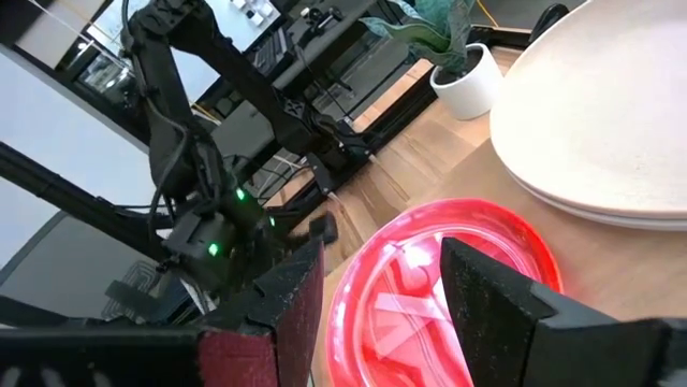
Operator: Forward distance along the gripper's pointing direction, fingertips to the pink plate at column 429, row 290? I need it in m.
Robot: 0.105m more.
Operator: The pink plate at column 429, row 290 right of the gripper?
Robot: Yep.
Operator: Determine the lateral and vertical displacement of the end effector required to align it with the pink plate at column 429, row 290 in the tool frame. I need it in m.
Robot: Shift 0.045m to the right and 0.090m down.
